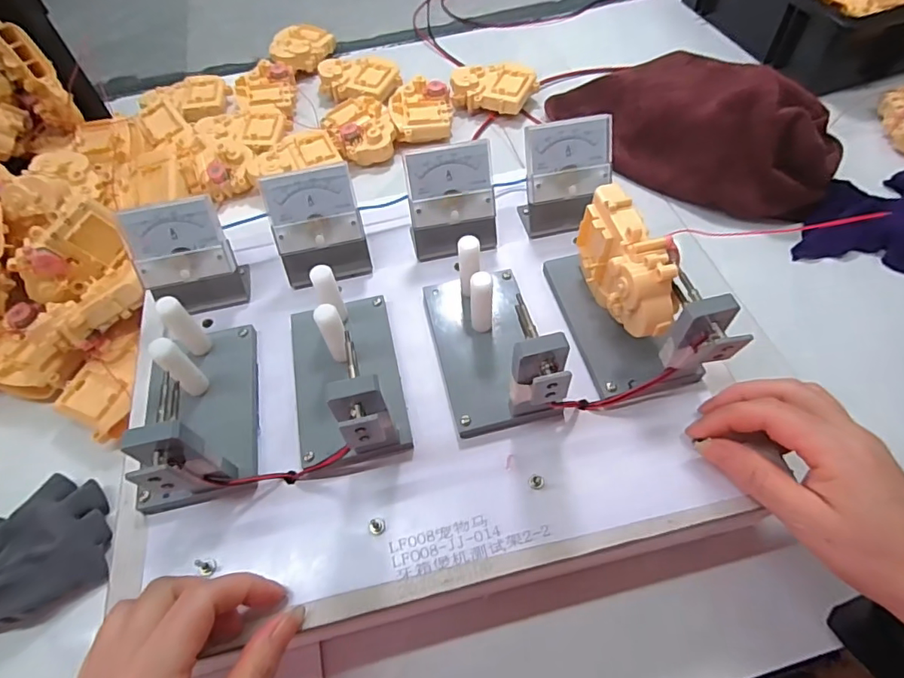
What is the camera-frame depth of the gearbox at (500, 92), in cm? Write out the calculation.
Edge pixels: (451, 88), (538, 88)
Real size parallel to the image plane ≈ 10.4 cm
Size in pixels = 538 − 451 = 87 px
Focal length ≈ 510 px
Distance = focal length × real size / size in pixels = 510 × 10.4 / 87 = 61.0 cm
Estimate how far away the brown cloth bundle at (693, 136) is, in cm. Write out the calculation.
Edge pixels: (544, 102), (828, 189)
Real size parallel to the image plane ≈ 30.6 cm
Size in pixels = √((828 − 544)² + (189 − 102)²) = 297 px
Distance = focal length × real size / size in pixels = 510 × 30.6 / 297 = 52.5 cm
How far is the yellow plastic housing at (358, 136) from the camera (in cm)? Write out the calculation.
Edge pixels: (343, 101), (386, 162)
Real size parallel to the image plane ≈ 8.4 cm
Size in pixels = √((386 − 343)² + (162 − 101)²) = 75 px
Distance = focal length × real size / size in pixels = 510 × 8.4 / 75 = 57.1 cm
